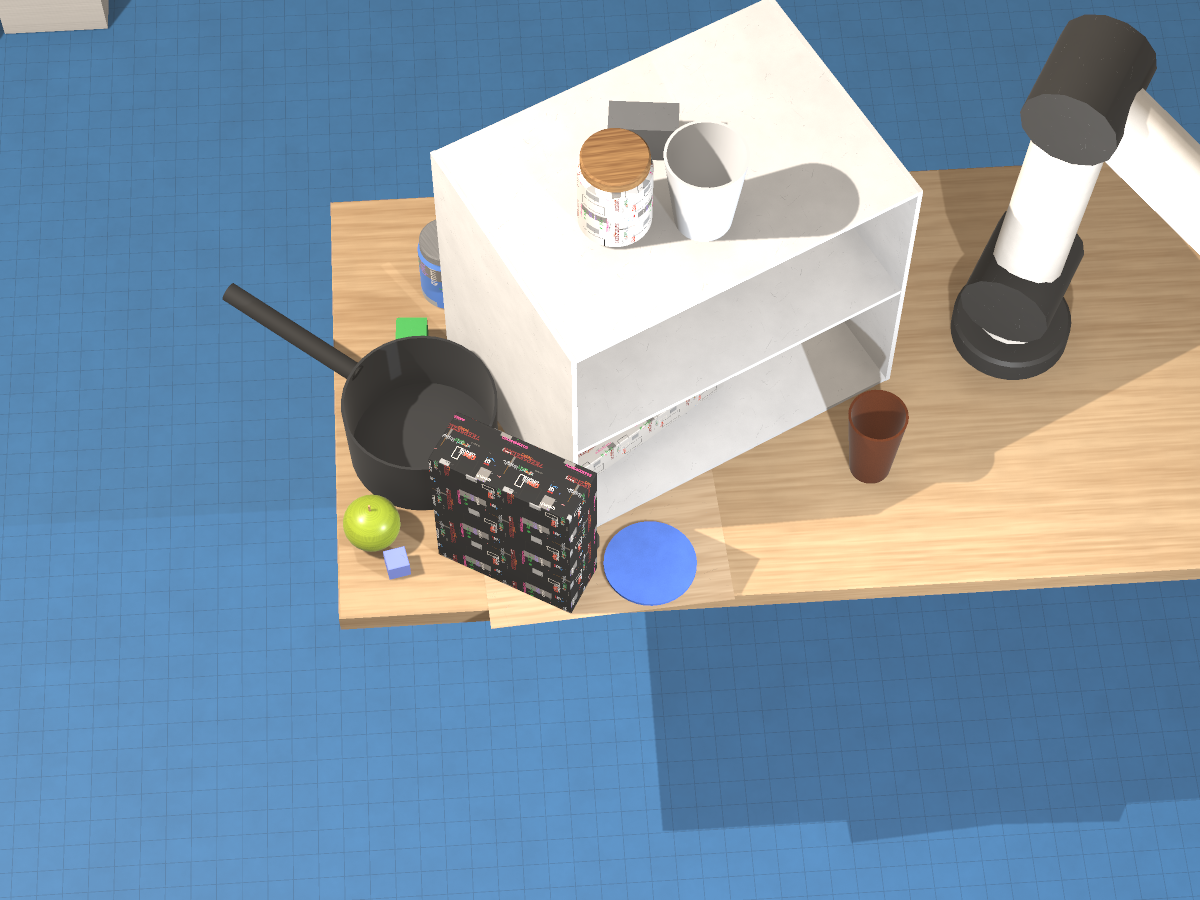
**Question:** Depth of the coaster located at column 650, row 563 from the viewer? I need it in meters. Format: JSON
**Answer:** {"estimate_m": 2.95}

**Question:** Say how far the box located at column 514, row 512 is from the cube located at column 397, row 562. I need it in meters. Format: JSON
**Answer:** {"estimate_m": 0.20}

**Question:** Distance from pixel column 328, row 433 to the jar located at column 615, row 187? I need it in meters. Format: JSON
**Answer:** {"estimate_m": 1.23}

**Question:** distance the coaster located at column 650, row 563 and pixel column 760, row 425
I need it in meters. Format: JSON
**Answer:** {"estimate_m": 0.21}

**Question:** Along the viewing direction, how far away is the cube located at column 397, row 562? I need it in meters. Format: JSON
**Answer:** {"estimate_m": 2.93}

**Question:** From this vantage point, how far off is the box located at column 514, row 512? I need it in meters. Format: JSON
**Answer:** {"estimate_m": 2.78}

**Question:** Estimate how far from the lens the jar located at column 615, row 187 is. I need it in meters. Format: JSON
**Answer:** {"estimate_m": 2.63}

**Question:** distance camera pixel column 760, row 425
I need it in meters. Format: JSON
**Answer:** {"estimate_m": 3.03}

